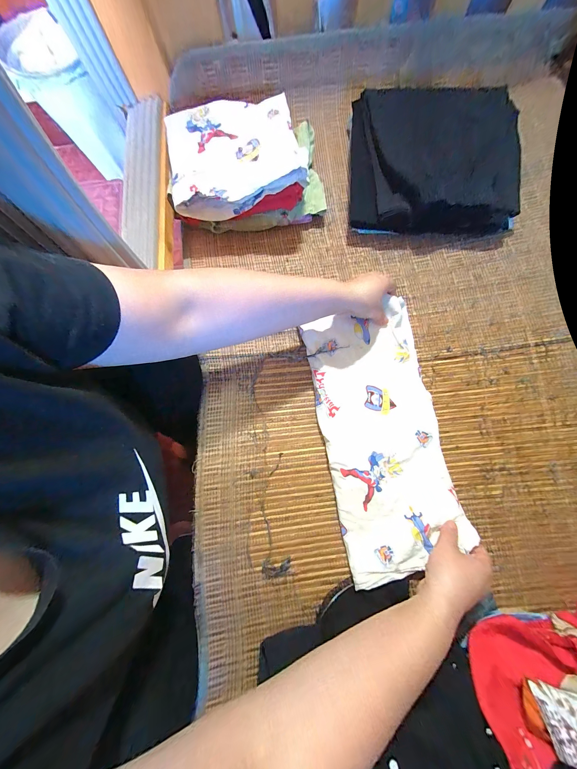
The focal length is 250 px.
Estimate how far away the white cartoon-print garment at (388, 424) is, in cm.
37.8
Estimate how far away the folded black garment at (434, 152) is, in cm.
43.6
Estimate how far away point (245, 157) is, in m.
0.37
